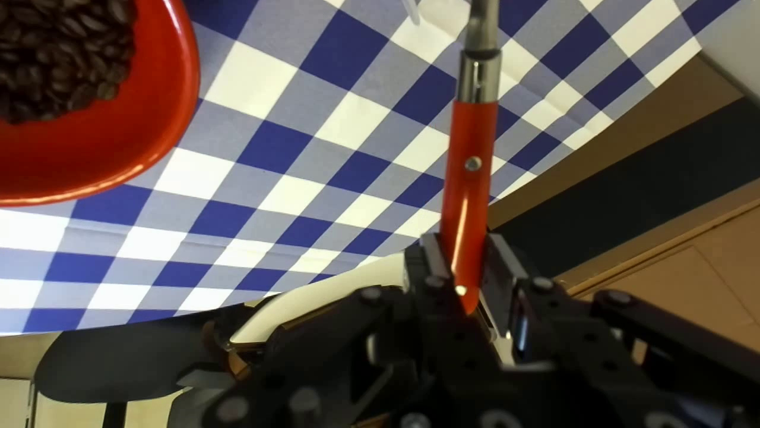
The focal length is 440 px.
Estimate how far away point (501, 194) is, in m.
0.470
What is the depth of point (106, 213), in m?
0.311
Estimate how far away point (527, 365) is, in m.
0.101
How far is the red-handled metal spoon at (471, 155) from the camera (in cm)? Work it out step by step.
Physical span ≈ 1.5 cm
Endpoints: (447, 153), (492, 157)
Apparent span = sqrt((492 - 447)^2 + (157 - 153)^2) = 45 px
Distance = focal length * physical span / apparent span = 440 * 1.5 / 45 = 14.7 cm
